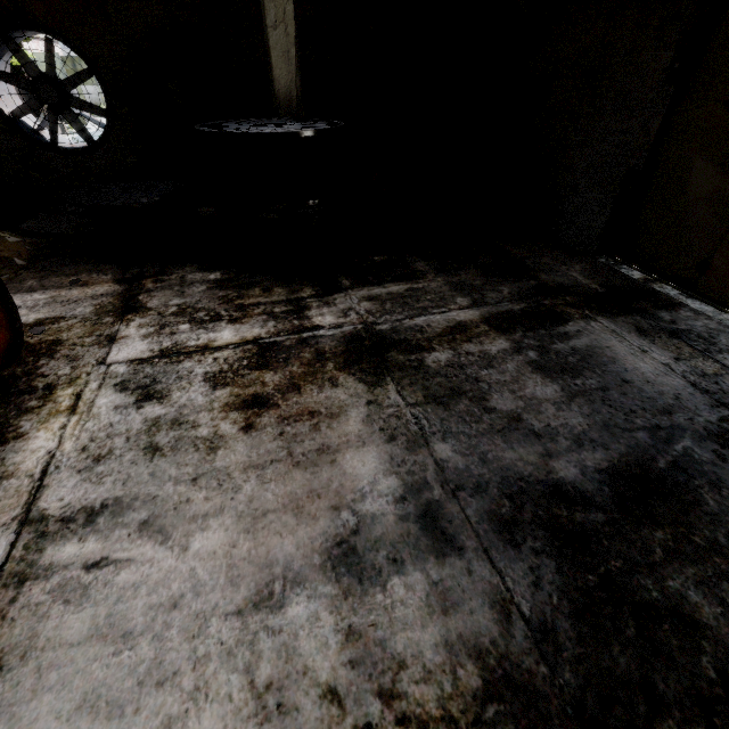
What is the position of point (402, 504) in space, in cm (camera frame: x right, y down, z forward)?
(26, 96, 251)

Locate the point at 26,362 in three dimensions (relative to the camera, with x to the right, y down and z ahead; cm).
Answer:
(-350, -2, 377)

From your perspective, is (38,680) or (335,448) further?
(335,448)

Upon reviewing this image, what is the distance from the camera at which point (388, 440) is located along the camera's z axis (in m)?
2.96

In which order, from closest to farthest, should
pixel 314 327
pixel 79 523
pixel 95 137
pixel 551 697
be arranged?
pixel 551 697 < pixel 79 523 < pixel 314 327 < pixel 95 137

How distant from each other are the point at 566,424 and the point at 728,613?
141cm

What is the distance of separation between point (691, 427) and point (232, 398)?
3965 millimetres

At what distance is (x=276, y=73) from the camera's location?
5.87 metres

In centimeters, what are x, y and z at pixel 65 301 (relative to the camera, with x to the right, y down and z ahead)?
(-394, -83, 480)

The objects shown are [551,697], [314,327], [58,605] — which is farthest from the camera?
[314,327]

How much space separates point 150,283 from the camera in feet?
17.1

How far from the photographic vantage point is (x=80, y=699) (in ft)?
5.67

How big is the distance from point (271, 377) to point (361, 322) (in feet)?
4.37

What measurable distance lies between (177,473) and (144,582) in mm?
755

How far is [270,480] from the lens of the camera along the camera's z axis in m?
2.67

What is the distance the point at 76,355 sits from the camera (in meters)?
3.86

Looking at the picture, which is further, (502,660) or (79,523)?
(79,523)

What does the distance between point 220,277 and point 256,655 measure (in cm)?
473

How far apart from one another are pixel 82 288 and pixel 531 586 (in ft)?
20.3

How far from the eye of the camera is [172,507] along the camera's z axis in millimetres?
2500

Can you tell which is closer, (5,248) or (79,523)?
(79,523)

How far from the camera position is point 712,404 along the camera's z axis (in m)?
3.26

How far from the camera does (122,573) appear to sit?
2168mm
